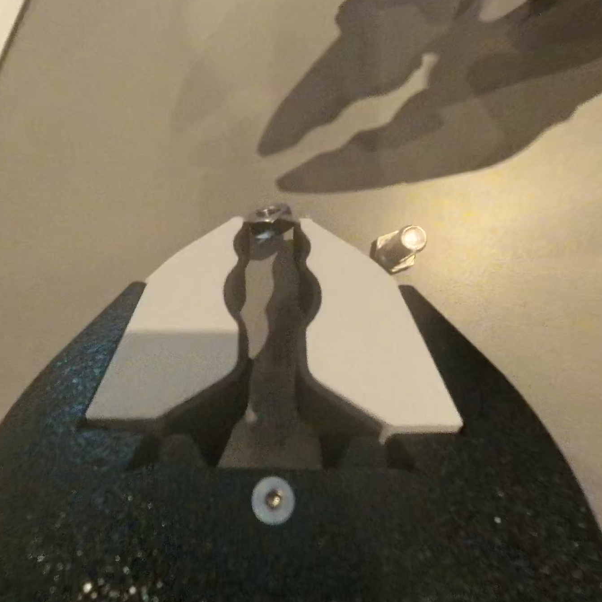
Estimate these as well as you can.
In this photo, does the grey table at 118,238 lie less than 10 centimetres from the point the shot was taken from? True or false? False
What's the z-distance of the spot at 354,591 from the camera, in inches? 1.9 inches
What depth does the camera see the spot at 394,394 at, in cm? 7.3 centimetres
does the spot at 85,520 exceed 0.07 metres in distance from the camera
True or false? False
